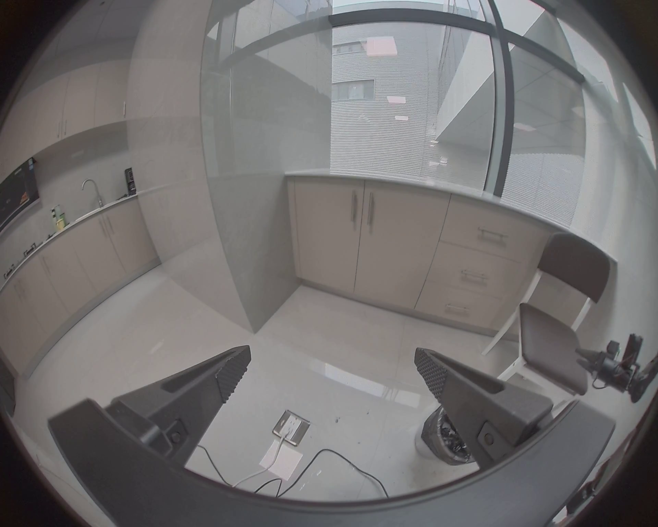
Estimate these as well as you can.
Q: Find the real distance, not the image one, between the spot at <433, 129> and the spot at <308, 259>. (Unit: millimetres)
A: roughly 1177 millimetres
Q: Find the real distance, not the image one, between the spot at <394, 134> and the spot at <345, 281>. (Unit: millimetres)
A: roughly 1039 millimetres
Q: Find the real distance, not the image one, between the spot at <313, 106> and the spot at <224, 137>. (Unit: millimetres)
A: roughly 709 millimetres
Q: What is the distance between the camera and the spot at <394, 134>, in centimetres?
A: Approximately 99.0 centimetres.
